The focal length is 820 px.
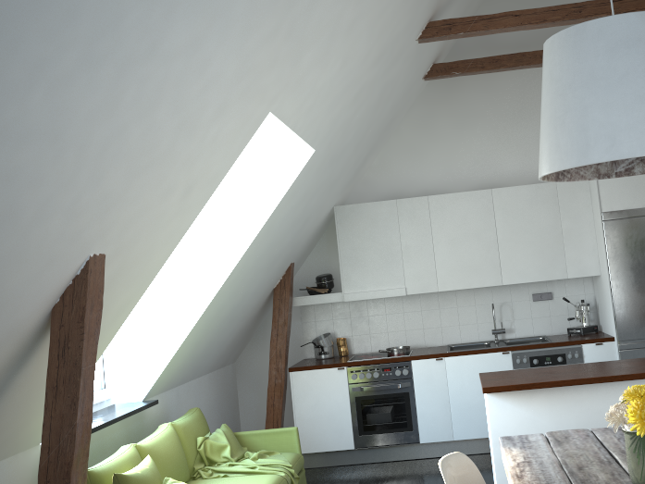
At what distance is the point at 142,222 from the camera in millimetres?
3809

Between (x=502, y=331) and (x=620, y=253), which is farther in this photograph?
(x=502, y=331)

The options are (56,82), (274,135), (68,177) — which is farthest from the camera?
(274,135)

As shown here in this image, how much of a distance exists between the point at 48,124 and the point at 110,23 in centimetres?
37

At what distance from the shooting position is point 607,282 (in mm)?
7119

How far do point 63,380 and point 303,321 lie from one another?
4865 millimetres

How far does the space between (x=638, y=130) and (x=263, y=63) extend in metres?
1.86

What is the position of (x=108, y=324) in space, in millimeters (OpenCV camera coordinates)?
(-1083, 416, 4284)

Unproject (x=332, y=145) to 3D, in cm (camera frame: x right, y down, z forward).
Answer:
(8, -73, 619)

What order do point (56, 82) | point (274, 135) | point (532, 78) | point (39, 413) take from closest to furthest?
point (56, 82) < point (39, 413) < point (274, 135) < point (532, 78)

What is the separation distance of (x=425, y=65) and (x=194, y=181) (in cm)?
397

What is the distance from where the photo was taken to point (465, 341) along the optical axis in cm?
802

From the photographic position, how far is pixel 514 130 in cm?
801

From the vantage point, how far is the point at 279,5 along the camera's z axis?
11.8ft

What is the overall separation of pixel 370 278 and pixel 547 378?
2.87 m

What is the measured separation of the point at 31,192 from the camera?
2774 millimetres

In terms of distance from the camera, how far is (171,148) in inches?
140

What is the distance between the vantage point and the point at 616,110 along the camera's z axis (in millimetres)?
2685

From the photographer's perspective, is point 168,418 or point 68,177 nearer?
point 68,177

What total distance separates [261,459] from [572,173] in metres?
3.47

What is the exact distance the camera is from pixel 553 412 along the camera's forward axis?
4955 mm

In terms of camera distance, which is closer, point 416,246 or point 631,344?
point 631,344

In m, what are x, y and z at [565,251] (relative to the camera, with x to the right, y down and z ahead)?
(2.24, 0.09, 7.45)
